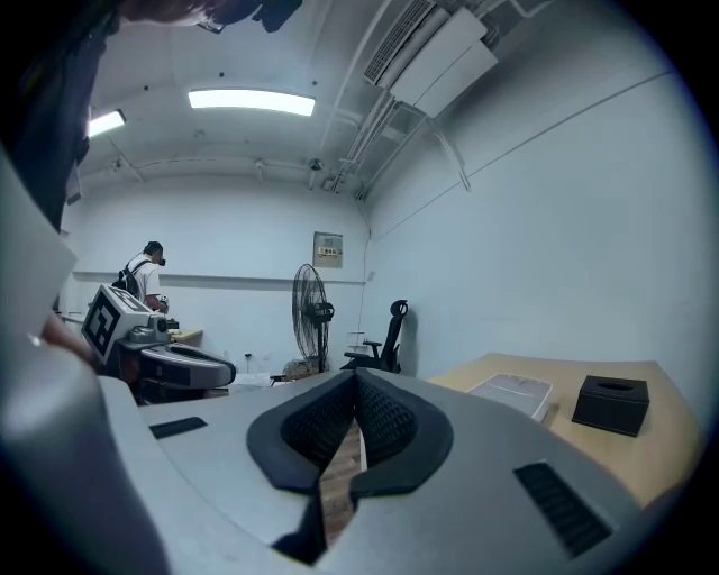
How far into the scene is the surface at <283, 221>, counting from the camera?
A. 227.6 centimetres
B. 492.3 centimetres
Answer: A
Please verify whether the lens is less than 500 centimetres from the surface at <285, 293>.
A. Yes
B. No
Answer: A
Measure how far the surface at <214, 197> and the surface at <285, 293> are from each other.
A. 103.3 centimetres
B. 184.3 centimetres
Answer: B
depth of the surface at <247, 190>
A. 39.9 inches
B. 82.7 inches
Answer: B
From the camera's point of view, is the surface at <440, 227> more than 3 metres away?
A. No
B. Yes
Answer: A
